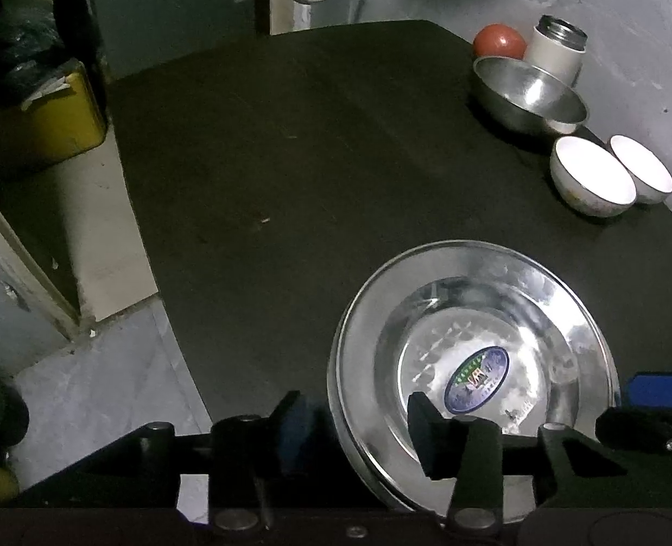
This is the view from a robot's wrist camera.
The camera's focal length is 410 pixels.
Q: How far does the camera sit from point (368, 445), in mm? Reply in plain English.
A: Looking through the camera, point (368, 445) is about 168 mm away.
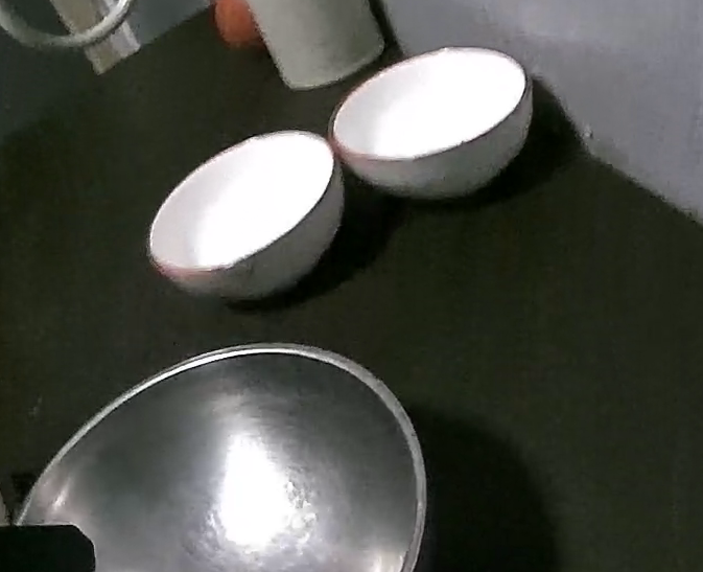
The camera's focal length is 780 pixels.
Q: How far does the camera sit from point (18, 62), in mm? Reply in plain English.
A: Looking through the camera, point (18, 62) is about 1135 mm away.
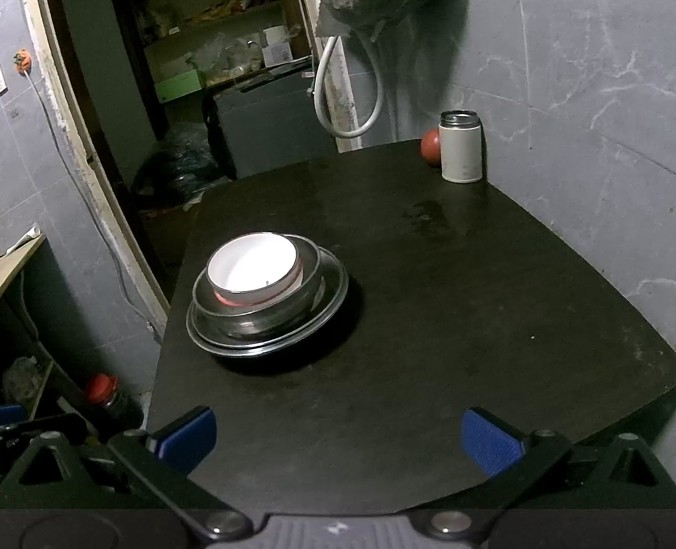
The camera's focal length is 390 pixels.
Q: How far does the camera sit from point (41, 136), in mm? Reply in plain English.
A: Looking through the camera, point (41, 136) is about 774 mm away.
